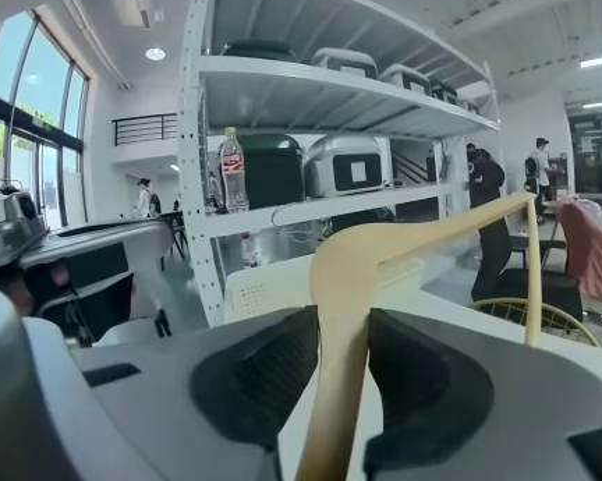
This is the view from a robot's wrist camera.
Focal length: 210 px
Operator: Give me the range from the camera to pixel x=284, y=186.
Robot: 67 centimeters.
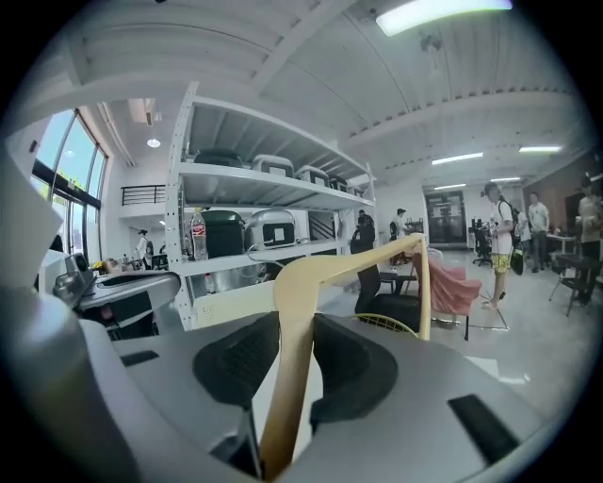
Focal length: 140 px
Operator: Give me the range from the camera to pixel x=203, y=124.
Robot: 62 centimeters.
